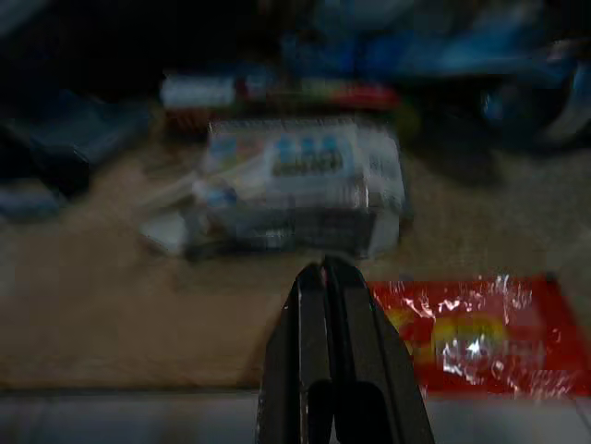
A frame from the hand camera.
the red shiny wrapper @ <480, 342> distance from lens: 0.11 m
point <496, 275> distance from viewpoint: 0.13 m
point <43, 367> z distance from camera: 0.12 m
relative depth point <99, 200> wrt point <109, 302>: 0.04 m
depth reading for point <280, 114>: 0.19 m
distance from point <271, 414> to the red shiny wrapper @ <480, 342>: 0.07 m
Euclidean distance point <280, 114> to point <109, 302>: 0.12 m
